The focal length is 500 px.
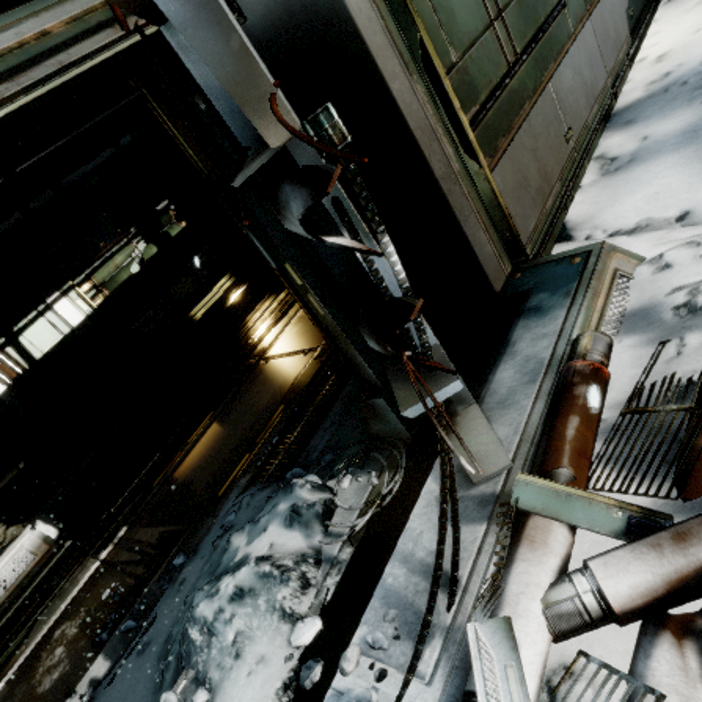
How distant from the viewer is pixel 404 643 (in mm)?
2349

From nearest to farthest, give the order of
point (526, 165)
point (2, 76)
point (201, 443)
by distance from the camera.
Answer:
point (2, 76) → point (526, 165) → point (201, 443)

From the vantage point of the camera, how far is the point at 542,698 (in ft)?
6.69

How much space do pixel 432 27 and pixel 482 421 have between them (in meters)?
2.80

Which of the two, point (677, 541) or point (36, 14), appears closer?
point (677, 541)

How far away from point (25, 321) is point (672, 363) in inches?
389

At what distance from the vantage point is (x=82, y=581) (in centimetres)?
568

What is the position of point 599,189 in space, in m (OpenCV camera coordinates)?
(2.50, -1.59, 5.32)

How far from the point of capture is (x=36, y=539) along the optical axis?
6919 millimetres

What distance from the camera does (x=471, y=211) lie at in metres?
4.22

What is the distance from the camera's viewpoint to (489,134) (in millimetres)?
4253

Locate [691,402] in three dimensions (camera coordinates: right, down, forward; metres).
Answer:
(1.69, 0.27, 2.50)

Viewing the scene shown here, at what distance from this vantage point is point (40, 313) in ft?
30.4

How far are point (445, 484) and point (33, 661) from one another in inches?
211

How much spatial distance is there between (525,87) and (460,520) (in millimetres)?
4015

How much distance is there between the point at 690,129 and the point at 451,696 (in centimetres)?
558

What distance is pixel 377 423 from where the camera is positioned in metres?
3.65

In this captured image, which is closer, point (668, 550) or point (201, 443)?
point (668, 550)

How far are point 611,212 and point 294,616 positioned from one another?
4.45 metres

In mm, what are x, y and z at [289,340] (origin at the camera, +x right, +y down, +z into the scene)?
(-958, -127, 7883)

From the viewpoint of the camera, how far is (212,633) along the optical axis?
288cm

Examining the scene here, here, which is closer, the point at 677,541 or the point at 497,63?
the point at 677,541

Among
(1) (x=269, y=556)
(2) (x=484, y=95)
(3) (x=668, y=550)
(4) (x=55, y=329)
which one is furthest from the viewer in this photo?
(4) (x=55, y=329)
